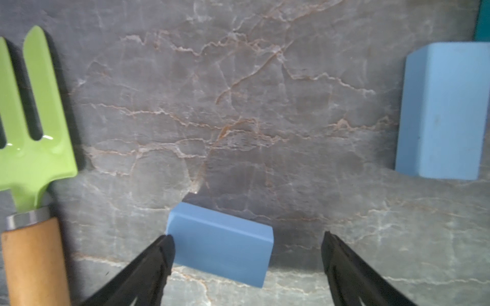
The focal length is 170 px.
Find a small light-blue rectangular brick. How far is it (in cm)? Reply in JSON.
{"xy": [223, 244], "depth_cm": 9.6}
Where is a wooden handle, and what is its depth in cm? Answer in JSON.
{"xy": [41, 291], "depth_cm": 9.8}
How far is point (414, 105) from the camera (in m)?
0.089
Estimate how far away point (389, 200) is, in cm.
10.1
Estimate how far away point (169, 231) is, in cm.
9.7
